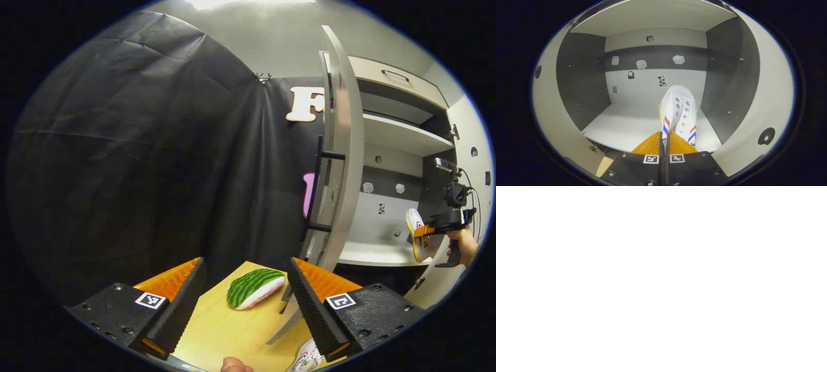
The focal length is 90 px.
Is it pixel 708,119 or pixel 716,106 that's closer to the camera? Pixel 716,106
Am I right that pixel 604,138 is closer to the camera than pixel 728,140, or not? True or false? False
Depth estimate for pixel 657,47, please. 343 mm
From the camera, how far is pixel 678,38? 320 mm
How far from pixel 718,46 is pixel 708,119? 325 mm
